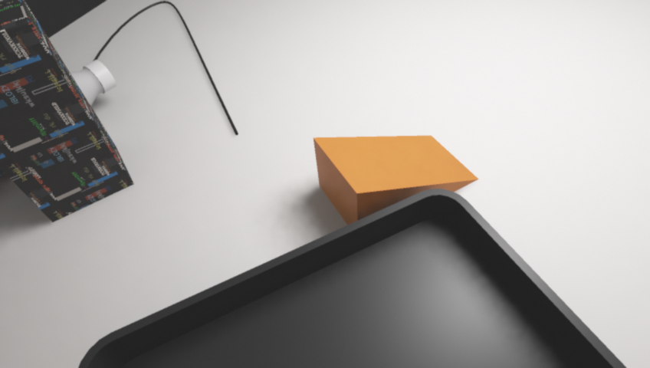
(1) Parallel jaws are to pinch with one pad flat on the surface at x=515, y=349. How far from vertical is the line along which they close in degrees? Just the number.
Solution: 0
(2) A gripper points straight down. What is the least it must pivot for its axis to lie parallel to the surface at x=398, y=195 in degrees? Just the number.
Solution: 0
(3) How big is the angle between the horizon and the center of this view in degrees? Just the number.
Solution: 49
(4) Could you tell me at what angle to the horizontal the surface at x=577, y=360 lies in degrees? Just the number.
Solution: 90
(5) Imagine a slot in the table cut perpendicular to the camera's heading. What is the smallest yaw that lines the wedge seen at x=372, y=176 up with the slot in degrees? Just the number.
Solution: 28
